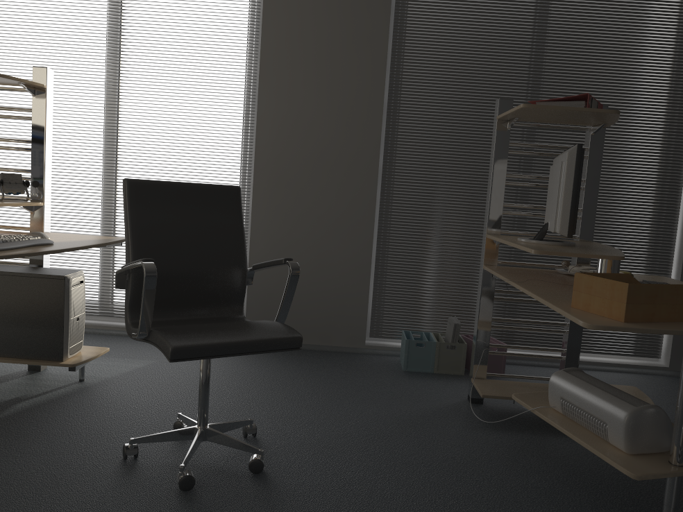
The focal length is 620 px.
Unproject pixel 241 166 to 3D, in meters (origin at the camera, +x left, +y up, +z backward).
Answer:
(0.65, 0.59, -4.01)

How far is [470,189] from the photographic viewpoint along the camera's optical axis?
4.02 m

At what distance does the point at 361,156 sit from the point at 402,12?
3.10 feet

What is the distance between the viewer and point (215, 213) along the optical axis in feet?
8.37

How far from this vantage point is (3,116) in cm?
311

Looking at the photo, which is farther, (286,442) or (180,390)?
(180,390)

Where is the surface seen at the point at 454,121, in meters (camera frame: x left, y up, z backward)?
(-0.73, 0.87, -3.97)

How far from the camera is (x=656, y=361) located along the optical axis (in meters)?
4.18

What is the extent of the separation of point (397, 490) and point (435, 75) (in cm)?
267

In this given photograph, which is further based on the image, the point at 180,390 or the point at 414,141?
the point at 414,141

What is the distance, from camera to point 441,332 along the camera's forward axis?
13.5 feet

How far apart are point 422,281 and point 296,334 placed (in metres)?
2.01

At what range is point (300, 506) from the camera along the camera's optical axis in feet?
6.76

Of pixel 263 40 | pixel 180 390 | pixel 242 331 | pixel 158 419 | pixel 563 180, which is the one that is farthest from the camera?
pixel 263 40

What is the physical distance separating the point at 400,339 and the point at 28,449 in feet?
7.88

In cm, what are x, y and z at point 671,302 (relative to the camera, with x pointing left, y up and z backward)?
(-100, -14, -187)

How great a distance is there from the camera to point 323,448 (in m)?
2.53

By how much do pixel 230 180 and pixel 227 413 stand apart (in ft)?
5.62

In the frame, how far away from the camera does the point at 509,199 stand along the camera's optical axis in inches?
158

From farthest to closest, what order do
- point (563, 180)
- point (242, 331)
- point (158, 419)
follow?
point (158, 419) → point (563, 180) → point (242, 331)

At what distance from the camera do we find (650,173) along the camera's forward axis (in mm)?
3994

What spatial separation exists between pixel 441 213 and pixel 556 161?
1289 mm

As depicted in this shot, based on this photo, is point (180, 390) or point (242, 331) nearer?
point (242, 331)
